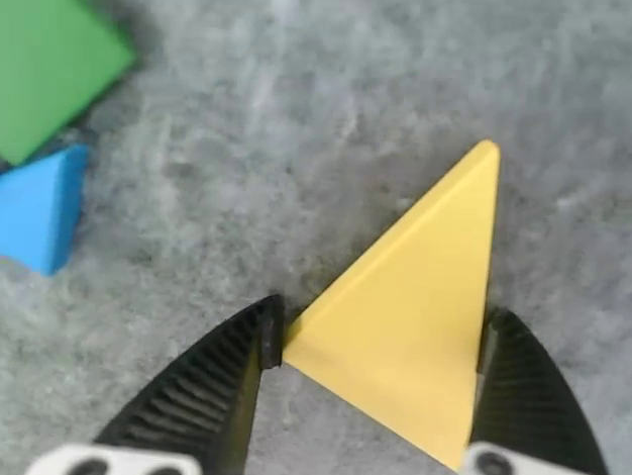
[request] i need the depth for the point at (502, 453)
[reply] around 7.4 cm
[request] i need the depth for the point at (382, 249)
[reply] around 10.4 cm
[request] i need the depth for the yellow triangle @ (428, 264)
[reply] around 10.4 cm
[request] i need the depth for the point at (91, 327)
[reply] around 12.5 cm
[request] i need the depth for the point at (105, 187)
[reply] around 10.6 cm
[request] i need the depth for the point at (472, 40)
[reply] around 9.0 cm
